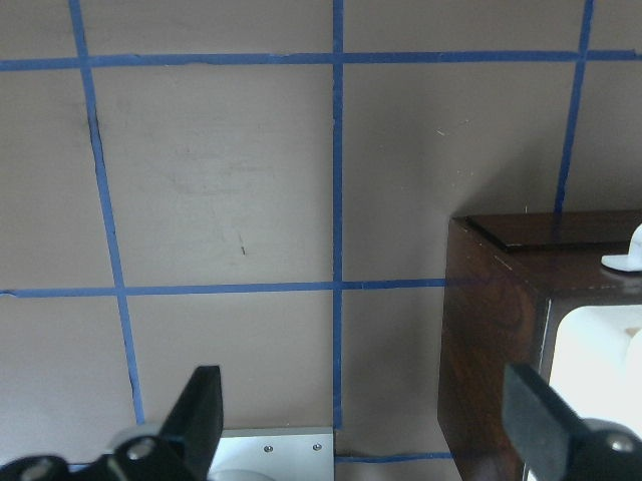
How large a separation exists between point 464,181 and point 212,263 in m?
0.285

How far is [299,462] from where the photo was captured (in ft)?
1.864

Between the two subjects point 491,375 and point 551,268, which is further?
point 491,375

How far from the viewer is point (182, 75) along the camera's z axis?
0.458 metres

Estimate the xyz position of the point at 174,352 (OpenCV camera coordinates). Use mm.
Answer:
(-173, 129, 530)

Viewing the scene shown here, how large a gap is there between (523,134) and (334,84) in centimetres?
20.2

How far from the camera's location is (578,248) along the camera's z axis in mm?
402

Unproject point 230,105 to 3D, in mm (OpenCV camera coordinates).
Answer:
(-95, -134, 465)

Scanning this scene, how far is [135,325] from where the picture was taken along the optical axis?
521mm

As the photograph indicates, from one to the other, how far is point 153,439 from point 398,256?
1.386ft

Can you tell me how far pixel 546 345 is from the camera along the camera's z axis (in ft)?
1.056

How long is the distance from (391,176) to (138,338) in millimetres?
334

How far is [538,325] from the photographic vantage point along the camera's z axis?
326 millimetres

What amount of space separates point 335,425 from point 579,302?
0.346 meters

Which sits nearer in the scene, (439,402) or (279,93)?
(279,93)

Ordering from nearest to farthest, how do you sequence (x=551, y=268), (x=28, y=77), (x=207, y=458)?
(x=207, y=458) < (x=551, y=268) < (x=28, y=77)

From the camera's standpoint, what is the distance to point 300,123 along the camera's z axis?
47.1cm

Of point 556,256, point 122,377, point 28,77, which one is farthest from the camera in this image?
point 122,377

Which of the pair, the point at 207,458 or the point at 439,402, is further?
the point at 439,402

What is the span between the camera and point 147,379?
538mm

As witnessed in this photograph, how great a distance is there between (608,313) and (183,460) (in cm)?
30.4

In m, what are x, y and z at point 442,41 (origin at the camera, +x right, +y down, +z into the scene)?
(0.115, -0.195, 0.456)

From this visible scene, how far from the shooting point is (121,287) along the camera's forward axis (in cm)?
50.9
